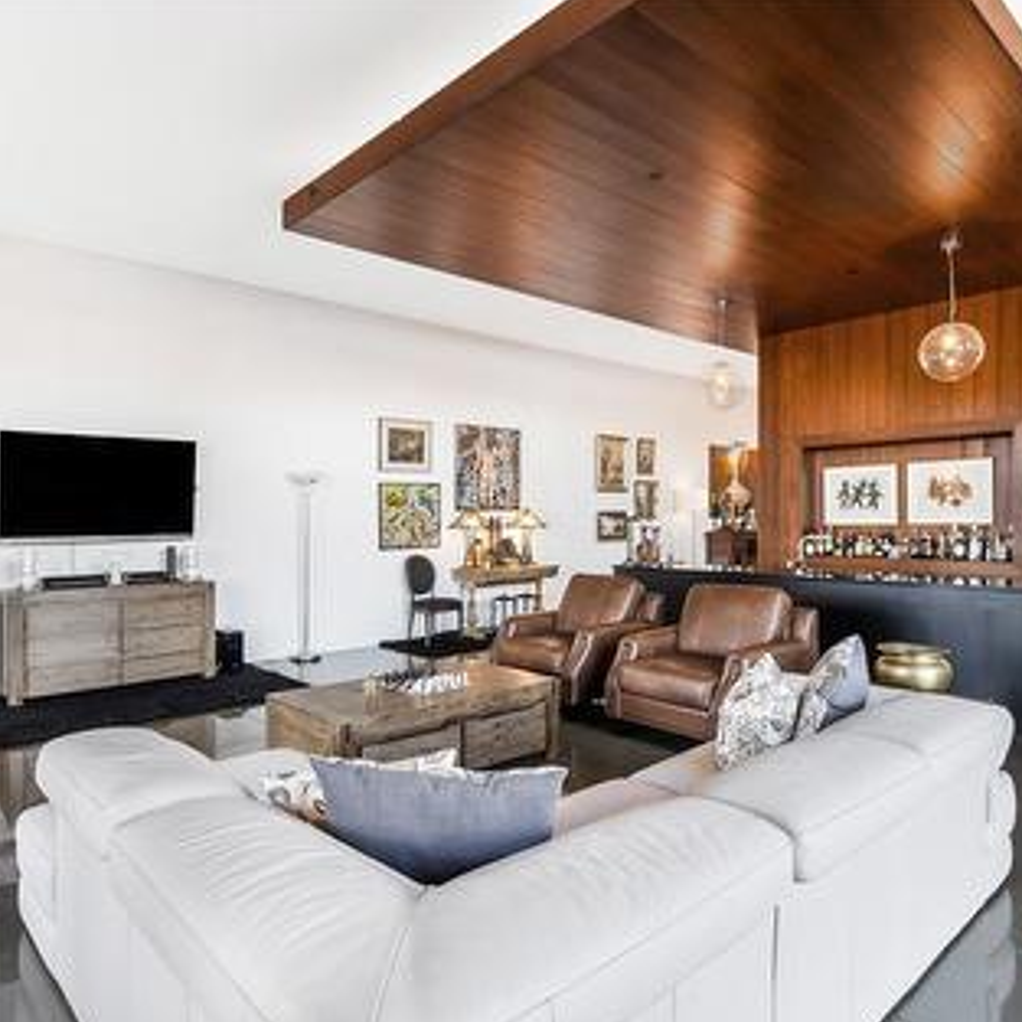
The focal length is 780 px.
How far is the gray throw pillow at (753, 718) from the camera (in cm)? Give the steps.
Endpoints: (764, 653), (739, 763)
Physical span ≈ 34.3 cm
Apparent span = √((764 - 739)² + (763 - 653)²) = 113 px
Distance from the camera = focal length × physical span / apparent span = 780 × 34.3 / 113 = 236.8 cm
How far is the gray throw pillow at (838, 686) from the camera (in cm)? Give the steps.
Endpoints: (860, 635), (796, 737)
Physical span ≈ 37.3 cm
Apparent span = √((860 - 796)² + (737 - 635)²) = 120 px
Distance from the camera = focal length × physical span / apparent span = 780 × 37.3 / 120 = 242.4 cm
